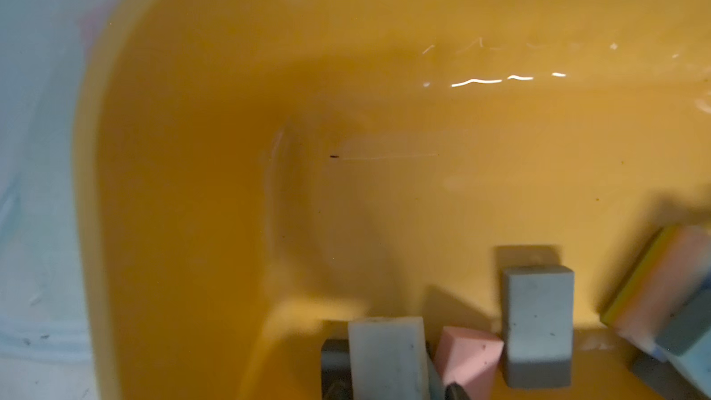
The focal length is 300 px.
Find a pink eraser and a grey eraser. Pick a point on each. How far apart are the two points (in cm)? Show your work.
Pink eraser: pixel (468, 352), depth: about 11.3 cm
Grey eraser: pixel (537, 289), depth: about 11.2 cm
Offset across the image: about 3.4 cm
Depth offset = 11.3 - 11.2 = 0.1 cm
Total distance = sqrt(offset across the image^2 + depth offset^2) = sqrt(3.4^2 + 0.1^2) = 3.4 cm
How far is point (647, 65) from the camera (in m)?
0.106
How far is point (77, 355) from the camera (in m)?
0.137
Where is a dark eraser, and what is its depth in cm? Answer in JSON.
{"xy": [656, 372], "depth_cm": 11.6}
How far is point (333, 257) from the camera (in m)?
0.123
